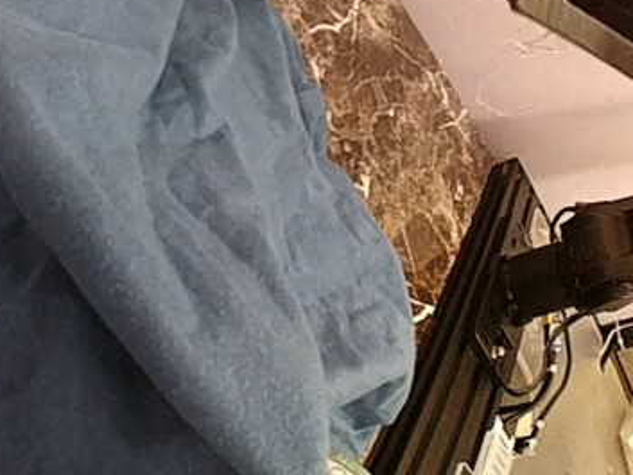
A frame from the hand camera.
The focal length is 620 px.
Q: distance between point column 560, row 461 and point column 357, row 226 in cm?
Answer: 41.8 centimetres
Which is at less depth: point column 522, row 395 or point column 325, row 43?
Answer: Closer: point column 325, row 43
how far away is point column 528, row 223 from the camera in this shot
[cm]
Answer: 66.1 centimetres.
